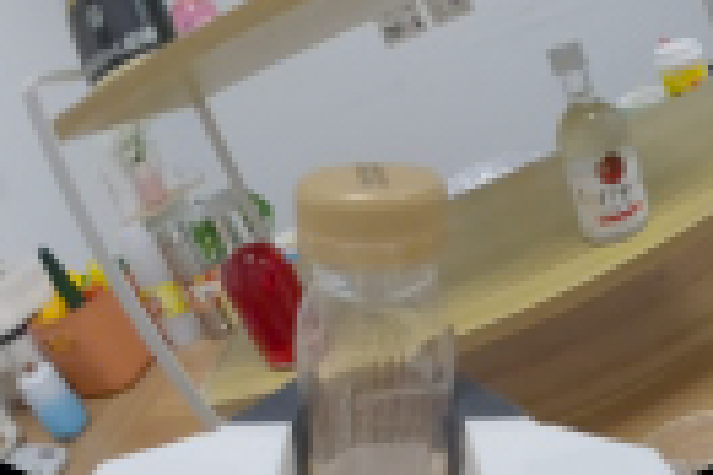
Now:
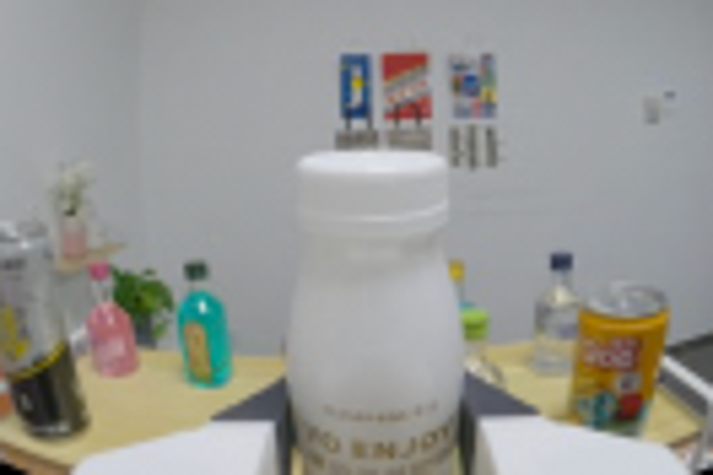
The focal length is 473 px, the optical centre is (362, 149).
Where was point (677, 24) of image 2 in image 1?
out of view
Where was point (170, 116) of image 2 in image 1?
hidden
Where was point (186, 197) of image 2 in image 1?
[246, 119]
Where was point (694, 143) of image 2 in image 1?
out of view
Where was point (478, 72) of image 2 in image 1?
out of view
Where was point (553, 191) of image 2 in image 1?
out of view
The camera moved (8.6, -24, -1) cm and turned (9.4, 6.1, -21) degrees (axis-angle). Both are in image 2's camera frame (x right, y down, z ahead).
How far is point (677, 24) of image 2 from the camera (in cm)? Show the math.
Same point in image 1: out of view, so can't triangulate
Estimated depth ≈ 206.4 cm
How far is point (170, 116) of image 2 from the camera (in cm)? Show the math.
Same point in image 1: hidden, so can't triangulate
Estimated depth ≈ 204.6 cm
